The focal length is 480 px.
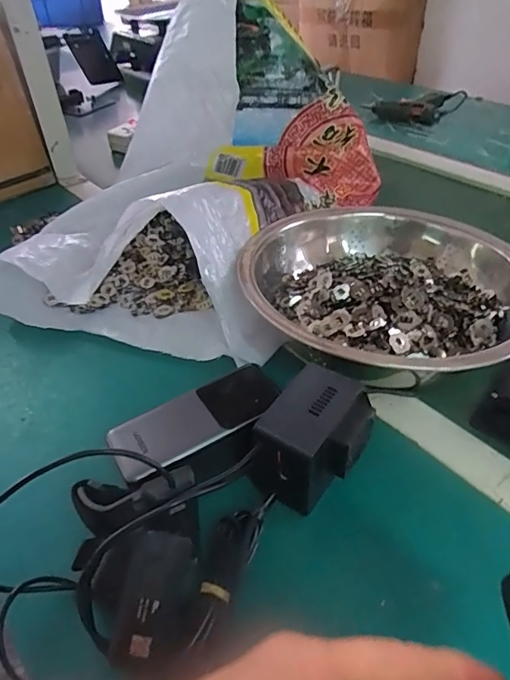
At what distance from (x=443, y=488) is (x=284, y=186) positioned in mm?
356

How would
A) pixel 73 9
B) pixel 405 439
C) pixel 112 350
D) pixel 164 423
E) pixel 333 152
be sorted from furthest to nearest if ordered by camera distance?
pixel 73 9 > pixel 333 152 > pixel 112 350 > pixel 405 439 > pixel 164 423

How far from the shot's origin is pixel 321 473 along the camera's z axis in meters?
0.312

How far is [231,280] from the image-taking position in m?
0.445

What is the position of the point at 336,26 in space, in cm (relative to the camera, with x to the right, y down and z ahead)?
(38.7, -150.3, 242.4)

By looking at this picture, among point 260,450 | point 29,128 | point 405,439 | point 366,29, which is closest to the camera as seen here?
point 260,450

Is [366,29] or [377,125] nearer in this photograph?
[377,125]

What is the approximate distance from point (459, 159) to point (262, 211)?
467mm

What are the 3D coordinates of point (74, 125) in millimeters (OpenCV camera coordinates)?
(-460, -541, 1245)

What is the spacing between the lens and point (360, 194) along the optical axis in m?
0.628

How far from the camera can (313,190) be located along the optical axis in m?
0.593

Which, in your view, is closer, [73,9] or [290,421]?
[290,421]

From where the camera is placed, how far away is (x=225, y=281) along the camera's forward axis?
1.435ft

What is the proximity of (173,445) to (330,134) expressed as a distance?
0.491m

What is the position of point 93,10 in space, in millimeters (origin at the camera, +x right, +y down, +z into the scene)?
(-633, -1281, 1938)

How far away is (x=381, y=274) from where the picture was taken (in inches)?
17.04

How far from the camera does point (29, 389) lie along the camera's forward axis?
1.469ft

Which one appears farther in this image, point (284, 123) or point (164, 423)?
point (284, 123)

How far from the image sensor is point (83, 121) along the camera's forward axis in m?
1.221

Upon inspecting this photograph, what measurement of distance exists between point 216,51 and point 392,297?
41.6 cm

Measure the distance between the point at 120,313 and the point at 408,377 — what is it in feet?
1.011

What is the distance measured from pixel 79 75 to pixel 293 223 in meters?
1.444

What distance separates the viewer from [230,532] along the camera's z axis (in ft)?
1.024
